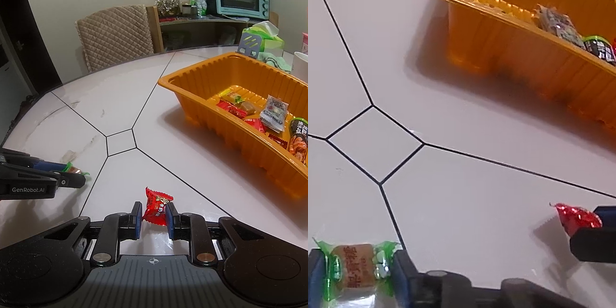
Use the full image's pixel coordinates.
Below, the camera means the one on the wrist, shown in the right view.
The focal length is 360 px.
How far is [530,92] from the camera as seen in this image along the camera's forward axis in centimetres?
31.2

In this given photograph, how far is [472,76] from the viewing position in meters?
0.30

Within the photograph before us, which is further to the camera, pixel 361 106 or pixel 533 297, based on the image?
pixel 361 106

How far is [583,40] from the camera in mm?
393

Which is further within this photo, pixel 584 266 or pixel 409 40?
pixel 409 40

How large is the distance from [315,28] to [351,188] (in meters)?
0.16

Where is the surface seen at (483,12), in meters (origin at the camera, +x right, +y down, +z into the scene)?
(0.019, -0.094, 0.231)

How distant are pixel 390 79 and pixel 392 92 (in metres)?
0.01

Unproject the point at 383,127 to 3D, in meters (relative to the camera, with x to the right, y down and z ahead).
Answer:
(-0.051, -0.017, 0.231)

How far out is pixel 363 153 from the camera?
0.21m

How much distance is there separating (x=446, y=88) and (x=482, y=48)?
0.04 metres

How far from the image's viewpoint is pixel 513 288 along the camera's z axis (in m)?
0.10

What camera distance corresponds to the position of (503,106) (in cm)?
28.6

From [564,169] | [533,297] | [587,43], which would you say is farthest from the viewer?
[587,43]

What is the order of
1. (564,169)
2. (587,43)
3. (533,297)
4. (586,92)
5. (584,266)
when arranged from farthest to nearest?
(587,43) → (586,92) → (564,169) → (584,266) → (533,297)

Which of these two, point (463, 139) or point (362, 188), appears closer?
point (362, 188)

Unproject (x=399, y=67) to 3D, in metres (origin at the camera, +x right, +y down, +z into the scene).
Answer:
(-0.047, -0.068, 0.273)

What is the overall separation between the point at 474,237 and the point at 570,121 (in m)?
0.16

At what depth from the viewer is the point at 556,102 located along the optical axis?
0.31 m

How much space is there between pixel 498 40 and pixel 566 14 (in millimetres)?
202

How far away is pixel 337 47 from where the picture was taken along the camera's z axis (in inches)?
10.45

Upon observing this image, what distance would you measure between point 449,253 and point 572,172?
4.96 inches

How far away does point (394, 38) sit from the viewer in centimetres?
29.5
